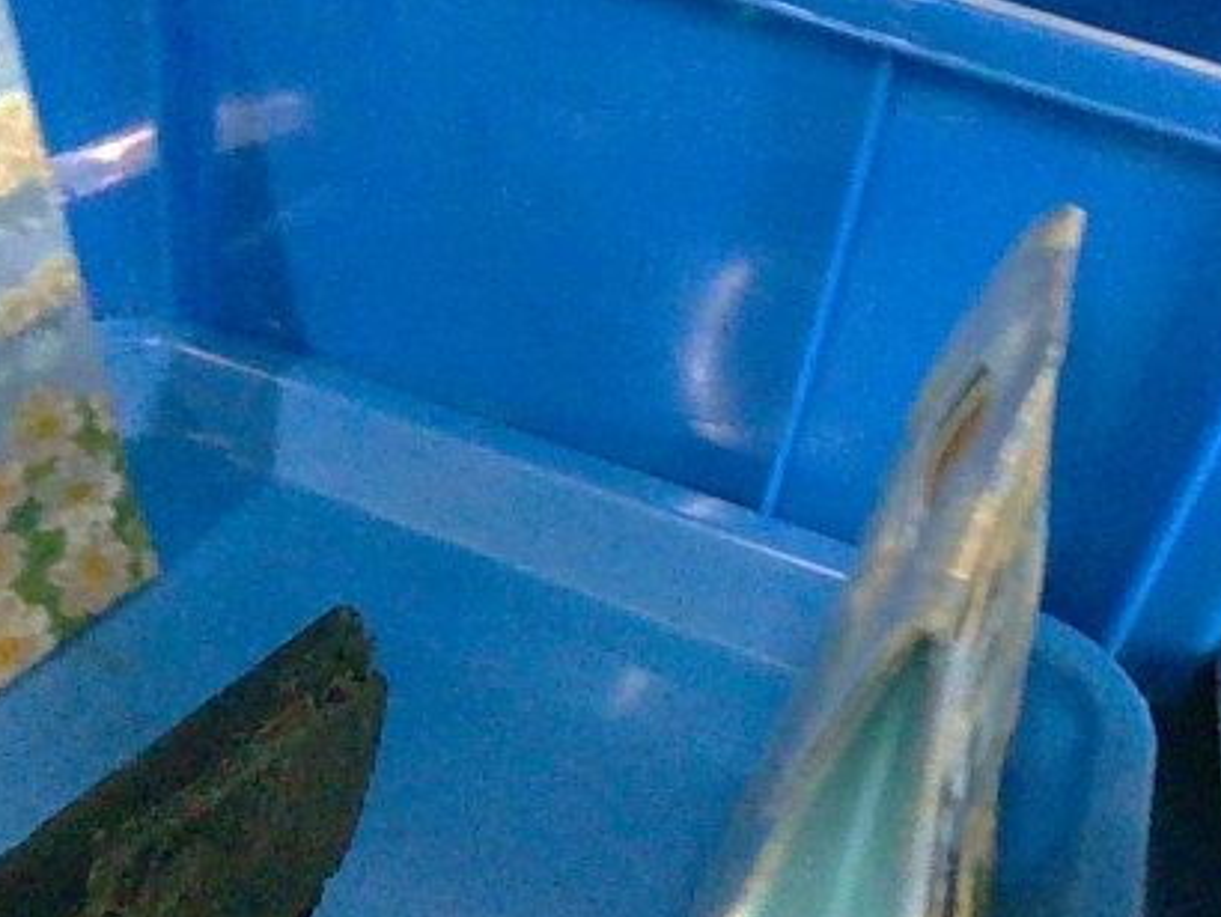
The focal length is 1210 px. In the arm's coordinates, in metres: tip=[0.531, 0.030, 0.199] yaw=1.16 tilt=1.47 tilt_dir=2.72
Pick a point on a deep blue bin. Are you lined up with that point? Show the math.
Deep blue bin: pixel (775, 209)
Going straight down, the gripper lands: below the picture
Gap right in the picture ≈ -0.004 m
Gap up in the picture ≈ 0.180 m
Picture right, in the arm's axes = (cos(yaw), sin(yaw)) = (cos(1.16), sin(1.16)) = (0.399, 0.917)
Picture up, in the arm's axes = (-sin(yaw), cos(yaw)) = (-0.917, 0.399)
Move = gap right × picture right + gap up × picture up = -0.004 × (0.399, 0.917) + 0.180 × (-0.917, 0.399) = (-0.167, 0.068) m
Target = tip + move = (0.531, 0.030) + (-0.167, 0.068) = (0.364, 0.098) m
Length of the move = √((-0.167)² + 0.068²) = 0.180 m
Lined up (within 0.02 m)? 0.180 ≥ 0.02, so no
